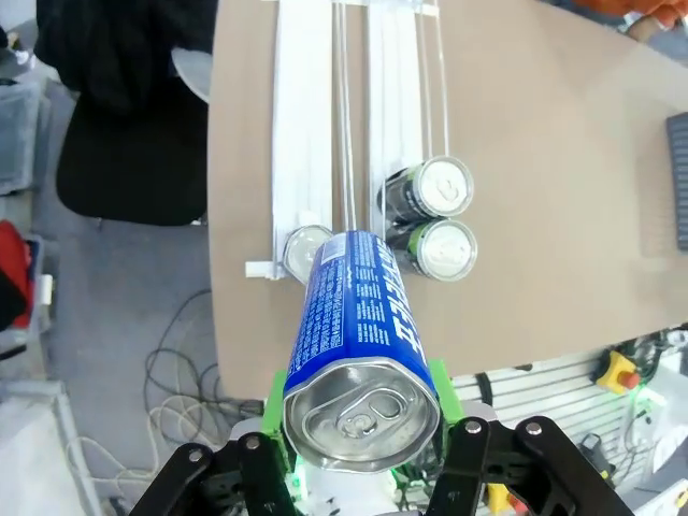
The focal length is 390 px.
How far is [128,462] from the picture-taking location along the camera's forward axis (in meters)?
1.267

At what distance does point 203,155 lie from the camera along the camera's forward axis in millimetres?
921

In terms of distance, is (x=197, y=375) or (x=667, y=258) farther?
(x=197, y=375)

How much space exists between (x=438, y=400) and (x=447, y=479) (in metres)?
0.032

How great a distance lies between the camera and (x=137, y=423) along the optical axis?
127.3cm

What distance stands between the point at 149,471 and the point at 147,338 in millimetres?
571

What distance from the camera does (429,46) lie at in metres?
0.471

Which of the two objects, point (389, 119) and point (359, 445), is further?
point (389, 119)

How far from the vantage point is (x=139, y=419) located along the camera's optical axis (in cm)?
127.5

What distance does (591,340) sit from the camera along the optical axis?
21.53 inches

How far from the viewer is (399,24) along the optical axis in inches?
17.83

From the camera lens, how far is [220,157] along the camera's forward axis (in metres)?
0.436

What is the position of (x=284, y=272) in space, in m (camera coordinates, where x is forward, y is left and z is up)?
(0.443, 0.069, -0.010)

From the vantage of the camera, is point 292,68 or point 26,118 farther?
point 26,118

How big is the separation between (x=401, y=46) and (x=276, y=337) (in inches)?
15.98

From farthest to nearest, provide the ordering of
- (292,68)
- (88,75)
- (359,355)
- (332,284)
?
(88,75)
(292,68)
(332,284)
(359,355)

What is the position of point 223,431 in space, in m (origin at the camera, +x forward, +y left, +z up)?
(1.332, 0.458, -0.632)

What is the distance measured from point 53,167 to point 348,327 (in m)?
1.603

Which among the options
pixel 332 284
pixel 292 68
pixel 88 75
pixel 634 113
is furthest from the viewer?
pixel 88 75

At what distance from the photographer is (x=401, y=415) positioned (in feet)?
0.369

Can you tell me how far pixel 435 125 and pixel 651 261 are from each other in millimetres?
493

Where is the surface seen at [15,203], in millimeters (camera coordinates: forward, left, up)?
(1145, 1310, 239)

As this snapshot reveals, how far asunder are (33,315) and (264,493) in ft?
4.770
